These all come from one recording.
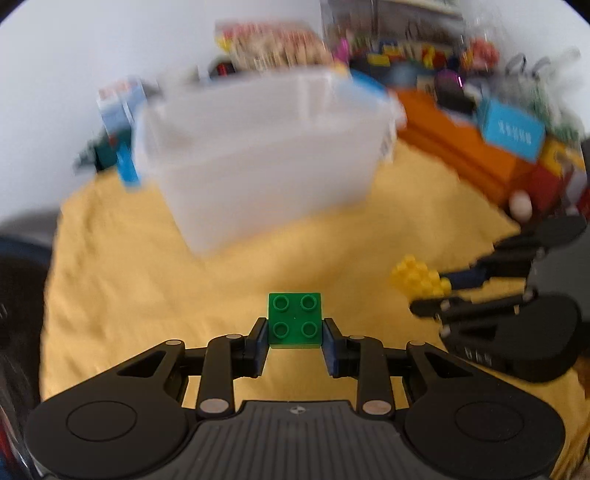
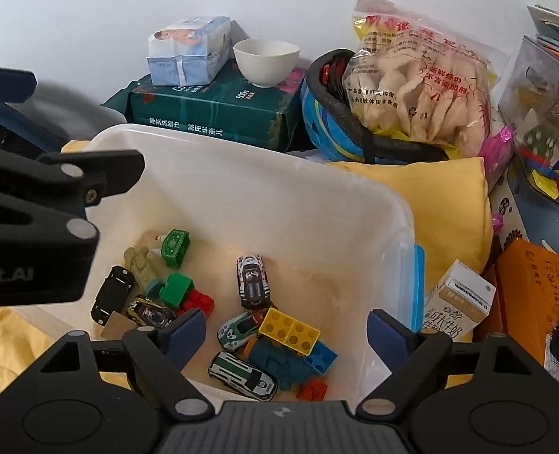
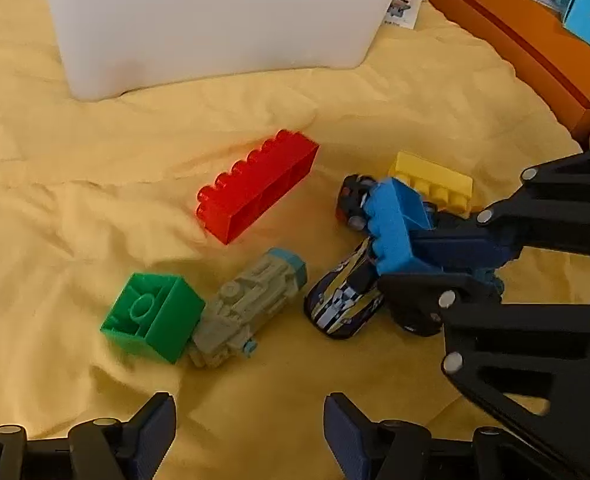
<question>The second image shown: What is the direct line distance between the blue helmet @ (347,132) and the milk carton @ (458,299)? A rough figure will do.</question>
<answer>26 centimetres</answer>
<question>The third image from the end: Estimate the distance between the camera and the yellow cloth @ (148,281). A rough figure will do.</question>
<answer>27 centimetres</answer>
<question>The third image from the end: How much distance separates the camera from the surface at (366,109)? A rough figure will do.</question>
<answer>30 centimetres</answer>
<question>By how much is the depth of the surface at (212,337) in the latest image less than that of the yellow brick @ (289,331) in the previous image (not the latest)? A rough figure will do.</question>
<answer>8 centimetres</answer>
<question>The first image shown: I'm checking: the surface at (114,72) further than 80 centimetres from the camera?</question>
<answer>No</answer>
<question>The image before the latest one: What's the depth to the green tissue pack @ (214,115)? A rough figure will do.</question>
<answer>44 centimetres</answer>
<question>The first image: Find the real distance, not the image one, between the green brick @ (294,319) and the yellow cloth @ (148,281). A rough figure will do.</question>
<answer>20 centimetres</answer>
